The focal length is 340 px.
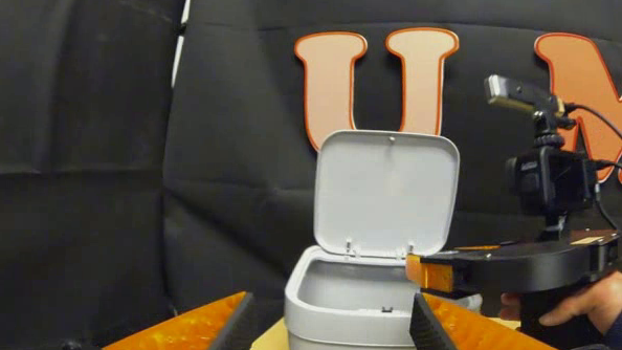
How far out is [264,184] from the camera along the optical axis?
0.747 meters

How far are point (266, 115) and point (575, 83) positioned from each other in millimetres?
665

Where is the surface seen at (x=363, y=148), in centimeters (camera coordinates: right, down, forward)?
(7.7, -4.4, 48.0)

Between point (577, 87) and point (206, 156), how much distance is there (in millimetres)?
824

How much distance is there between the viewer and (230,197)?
2.510 feet

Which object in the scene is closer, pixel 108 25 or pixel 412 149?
pixel 412 149

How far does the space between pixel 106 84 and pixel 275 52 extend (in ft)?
1.308

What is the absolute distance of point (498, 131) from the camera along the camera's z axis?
1.854 feet

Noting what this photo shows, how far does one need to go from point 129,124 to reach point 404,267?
660mm

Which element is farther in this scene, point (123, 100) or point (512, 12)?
point (123, 100)

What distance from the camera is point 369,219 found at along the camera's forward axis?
507 mm

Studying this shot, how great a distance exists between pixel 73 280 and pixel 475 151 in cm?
88.7

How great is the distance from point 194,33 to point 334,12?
1.172ft

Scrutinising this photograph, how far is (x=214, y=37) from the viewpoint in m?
0.729

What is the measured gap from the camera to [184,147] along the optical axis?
0.773 m

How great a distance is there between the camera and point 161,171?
0.782 m

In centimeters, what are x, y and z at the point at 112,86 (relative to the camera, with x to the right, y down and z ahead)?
(-44.1, -20.7, 62.2)

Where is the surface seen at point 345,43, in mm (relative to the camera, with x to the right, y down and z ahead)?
(70, -314, 654)

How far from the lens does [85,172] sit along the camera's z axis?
58.9 centimetres

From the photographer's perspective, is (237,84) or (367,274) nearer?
(367,274)

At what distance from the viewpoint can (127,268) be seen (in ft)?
2.267
